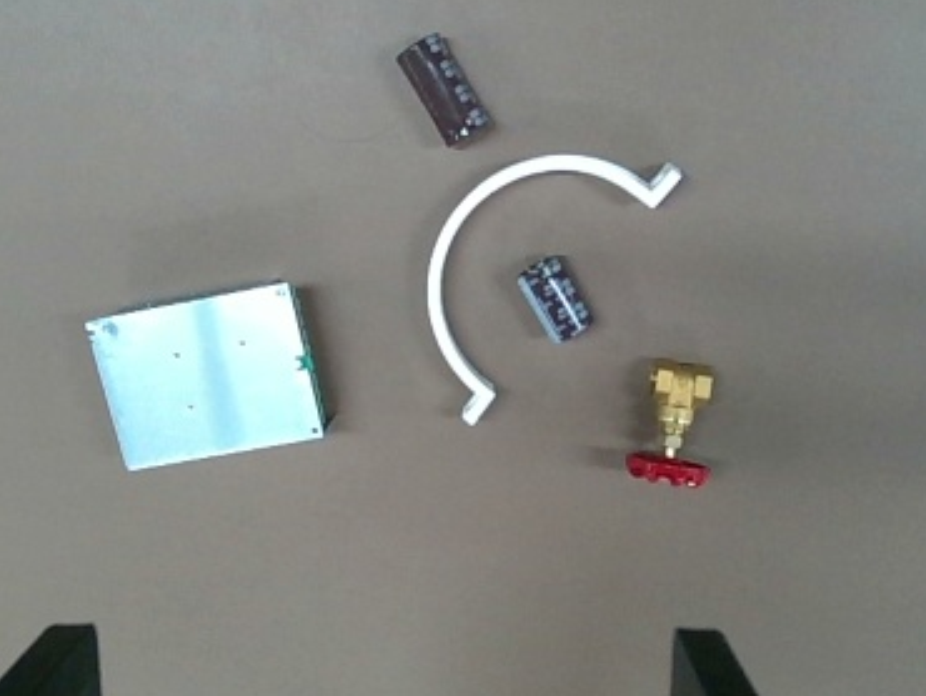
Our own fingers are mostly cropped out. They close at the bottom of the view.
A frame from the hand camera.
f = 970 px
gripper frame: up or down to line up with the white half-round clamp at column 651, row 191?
Move up.
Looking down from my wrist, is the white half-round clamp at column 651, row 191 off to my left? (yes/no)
No.
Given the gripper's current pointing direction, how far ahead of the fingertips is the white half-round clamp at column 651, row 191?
Something like 42 centimeters.
